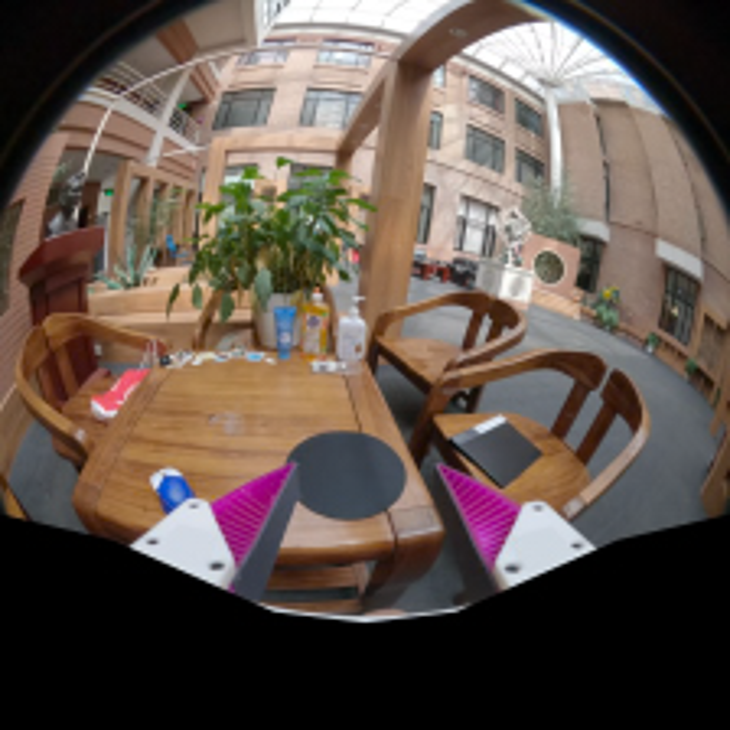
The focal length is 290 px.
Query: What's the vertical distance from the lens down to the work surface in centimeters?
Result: around 38.2 centimetres
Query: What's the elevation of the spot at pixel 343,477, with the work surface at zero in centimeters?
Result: around 0.0 centimetres
